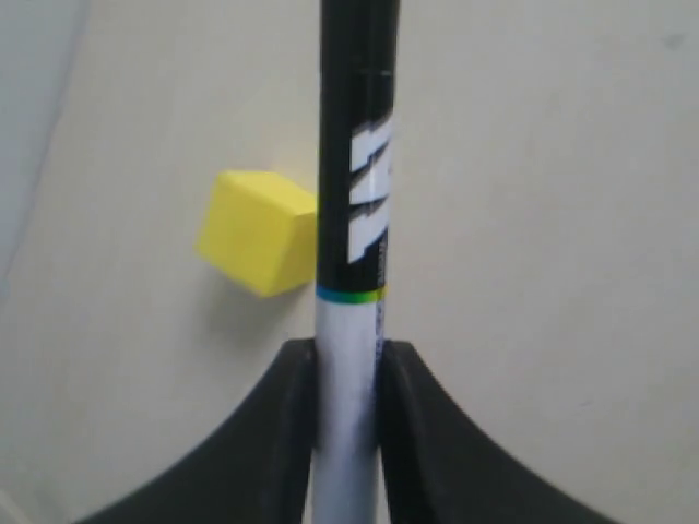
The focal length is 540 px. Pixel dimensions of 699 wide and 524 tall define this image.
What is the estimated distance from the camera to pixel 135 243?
45.4 centimetres

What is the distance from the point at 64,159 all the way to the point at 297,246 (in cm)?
28.5

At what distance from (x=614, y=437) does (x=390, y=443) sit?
26.5cm

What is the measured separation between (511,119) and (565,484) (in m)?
0.218

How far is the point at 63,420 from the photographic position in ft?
1.716

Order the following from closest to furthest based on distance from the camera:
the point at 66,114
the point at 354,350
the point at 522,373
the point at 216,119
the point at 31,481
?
the point at 354,350 → the point at 522,373 → the point at 216,119 → the point at 66,114 → the point at 31,481

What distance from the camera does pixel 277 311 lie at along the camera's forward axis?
0.400 m

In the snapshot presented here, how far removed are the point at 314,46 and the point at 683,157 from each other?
228mm

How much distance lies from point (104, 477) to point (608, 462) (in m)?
0.436

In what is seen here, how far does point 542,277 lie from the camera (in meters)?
0.314

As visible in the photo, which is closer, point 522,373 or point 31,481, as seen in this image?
point 522,373

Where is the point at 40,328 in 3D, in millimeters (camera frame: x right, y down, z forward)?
(-294, 87, 521)

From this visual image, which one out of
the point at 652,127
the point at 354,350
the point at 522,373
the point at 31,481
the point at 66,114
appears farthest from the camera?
the point at 31,481

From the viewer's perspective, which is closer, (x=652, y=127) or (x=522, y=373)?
(x=652, y=127)

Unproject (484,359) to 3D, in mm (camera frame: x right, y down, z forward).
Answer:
(85, 76, 334)

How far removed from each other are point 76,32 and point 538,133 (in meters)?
0.369

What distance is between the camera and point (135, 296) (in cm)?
46.1

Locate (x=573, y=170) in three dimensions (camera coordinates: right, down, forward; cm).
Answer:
(12.6, -3.7, 30.0)

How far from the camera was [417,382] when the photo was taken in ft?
0.314

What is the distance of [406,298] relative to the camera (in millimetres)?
352

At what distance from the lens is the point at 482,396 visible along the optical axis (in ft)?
1.108

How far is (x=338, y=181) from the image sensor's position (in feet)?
0.327

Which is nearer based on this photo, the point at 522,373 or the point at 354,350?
the point at 354,350
